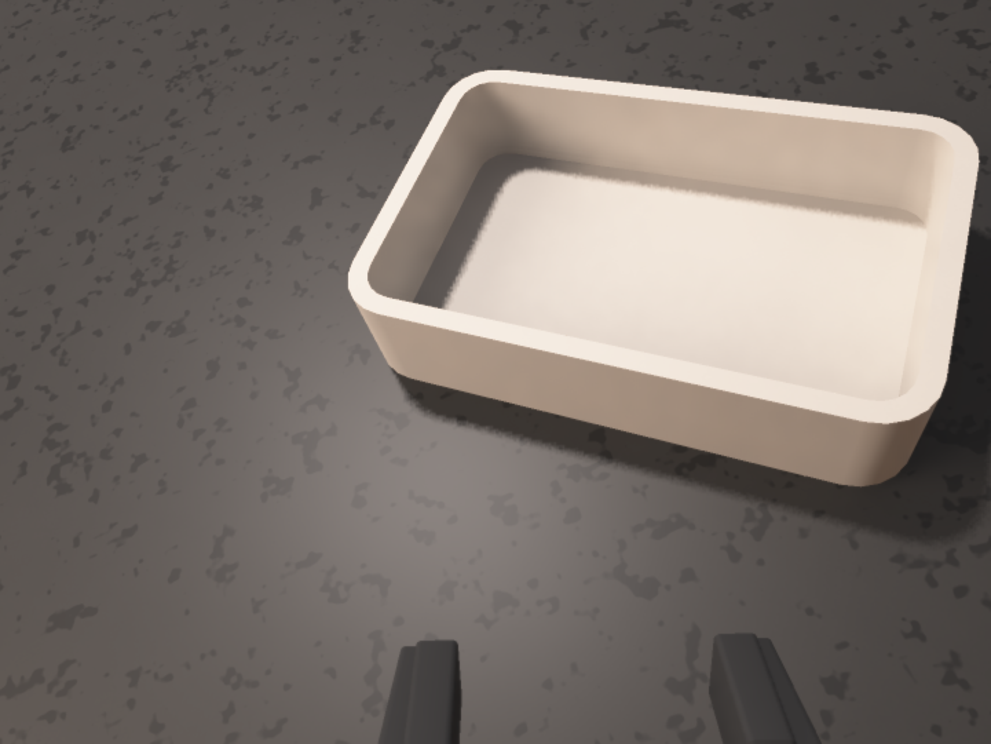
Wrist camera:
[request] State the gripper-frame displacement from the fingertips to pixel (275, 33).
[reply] Left 11.5 cm / up 7.1 cm / forward 31.0 cm
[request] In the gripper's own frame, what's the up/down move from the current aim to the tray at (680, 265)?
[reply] Up 1.4 cm
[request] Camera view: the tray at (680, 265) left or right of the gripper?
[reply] Right
